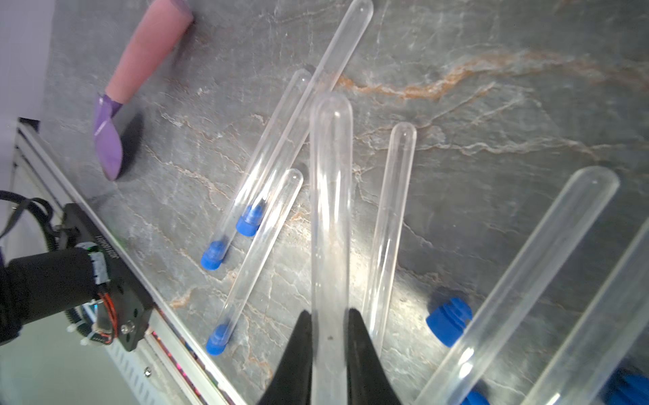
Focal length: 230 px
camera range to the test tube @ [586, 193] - 0.099 m
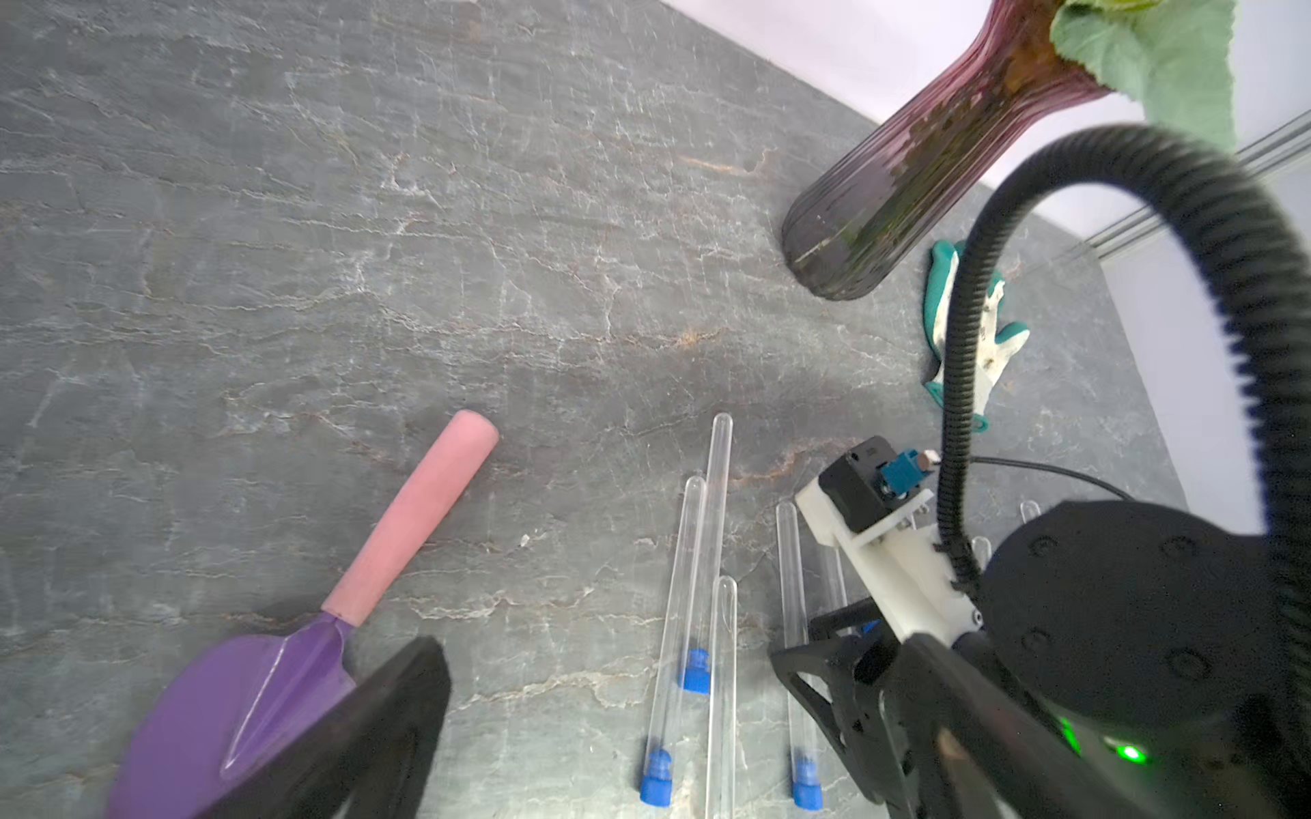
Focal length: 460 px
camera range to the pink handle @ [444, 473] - 0.223 m
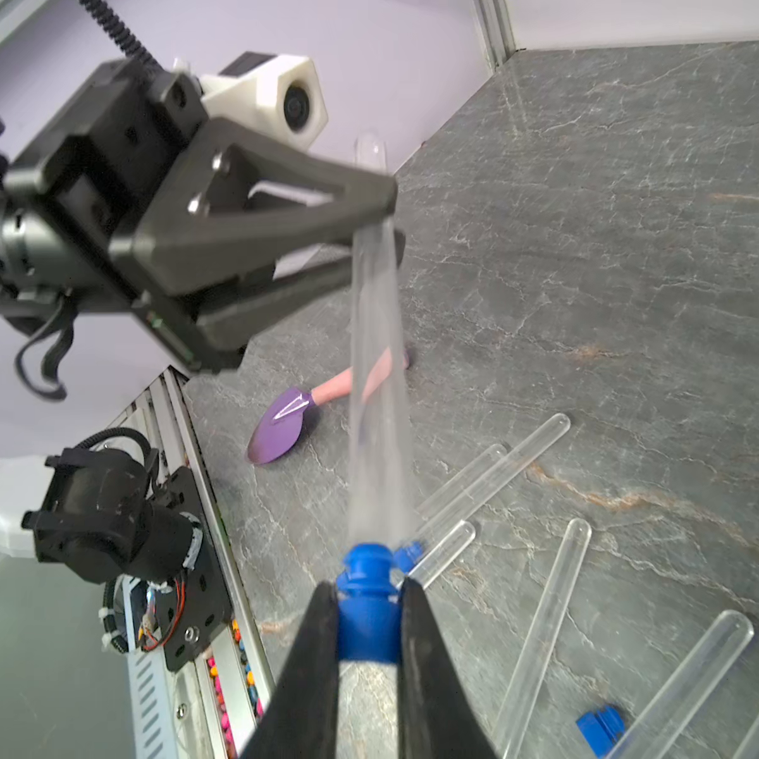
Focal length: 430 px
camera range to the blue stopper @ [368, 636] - 0.080 m
